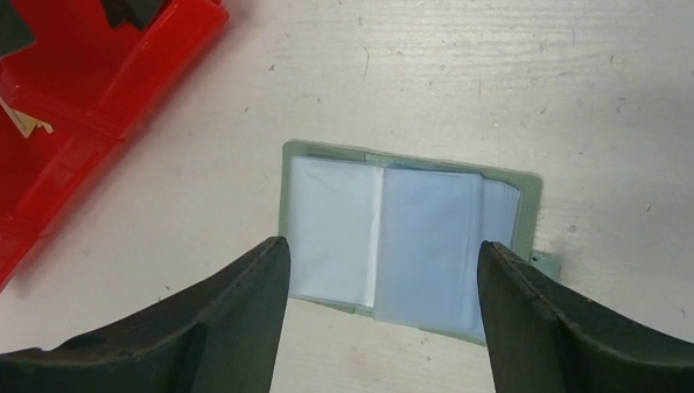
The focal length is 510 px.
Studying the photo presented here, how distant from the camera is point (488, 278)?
130mm

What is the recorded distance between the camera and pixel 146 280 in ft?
1.361

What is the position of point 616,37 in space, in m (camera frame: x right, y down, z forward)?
(0.132, -0.078, 0.234)

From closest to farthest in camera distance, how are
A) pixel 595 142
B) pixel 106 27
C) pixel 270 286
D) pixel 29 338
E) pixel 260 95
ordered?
pixel 270 286, pixel 595 142, pixel 260 95, pixel 106 27, pixel 29 338

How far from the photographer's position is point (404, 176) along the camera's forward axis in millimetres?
295

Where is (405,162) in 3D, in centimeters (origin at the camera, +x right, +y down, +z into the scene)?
(3.5, -2.0, 29.7)

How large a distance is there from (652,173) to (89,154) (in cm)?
35.2

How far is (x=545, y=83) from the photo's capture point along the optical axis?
0.253 meters

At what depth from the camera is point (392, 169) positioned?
0.978ft

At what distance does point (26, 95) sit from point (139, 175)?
9.9 cm

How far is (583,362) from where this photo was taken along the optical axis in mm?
66

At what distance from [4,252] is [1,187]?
53 millimetres

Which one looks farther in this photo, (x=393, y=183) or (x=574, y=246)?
(x=393, y=183)

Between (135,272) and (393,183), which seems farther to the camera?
(135,272)

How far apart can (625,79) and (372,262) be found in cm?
17.7

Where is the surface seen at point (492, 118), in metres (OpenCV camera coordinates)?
(0.080, -0.043, 0.269)

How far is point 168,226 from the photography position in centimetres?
39.2

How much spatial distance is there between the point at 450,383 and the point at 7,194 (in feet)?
1.153

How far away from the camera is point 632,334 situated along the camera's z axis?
7.5 cm

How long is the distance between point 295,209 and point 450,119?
0.393 feet

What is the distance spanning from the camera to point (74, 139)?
0.345 metres

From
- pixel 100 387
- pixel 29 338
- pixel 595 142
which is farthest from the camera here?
pixel 29 338

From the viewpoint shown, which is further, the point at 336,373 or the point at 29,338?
the point at 29,338
